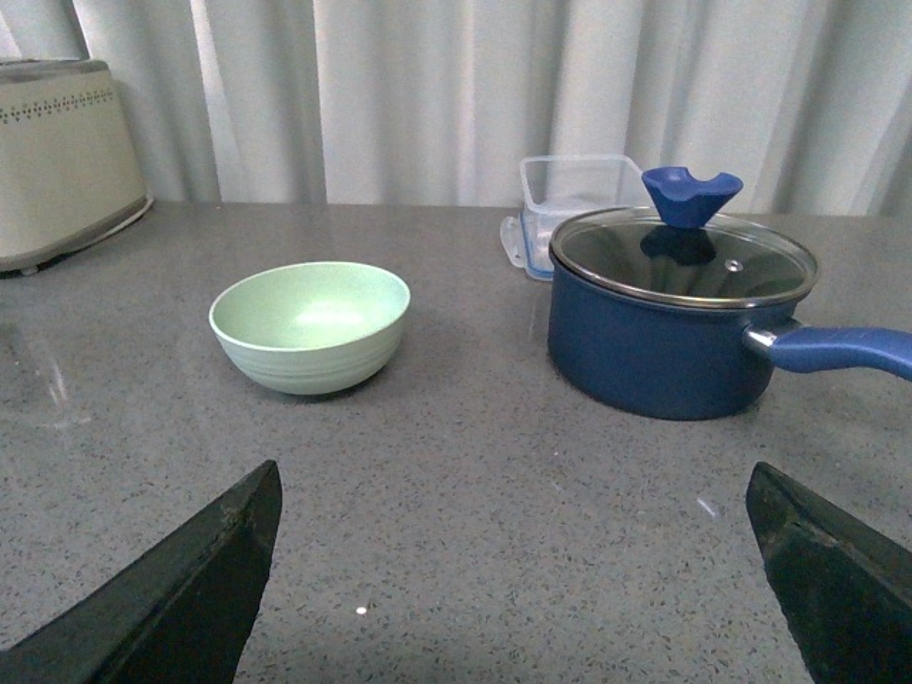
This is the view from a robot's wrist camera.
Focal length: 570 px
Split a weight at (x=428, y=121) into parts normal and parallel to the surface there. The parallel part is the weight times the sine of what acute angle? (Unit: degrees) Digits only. 88
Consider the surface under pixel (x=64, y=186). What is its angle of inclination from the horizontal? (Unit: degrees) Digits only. 90
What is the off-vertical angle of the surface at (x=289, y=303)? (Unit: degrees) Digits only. 20
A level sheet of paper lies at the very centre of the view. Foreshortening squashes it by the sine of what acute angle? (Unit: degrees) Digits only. 30
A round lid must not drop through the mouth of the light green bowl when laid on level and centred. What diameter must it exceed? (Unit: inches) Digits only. 4.9
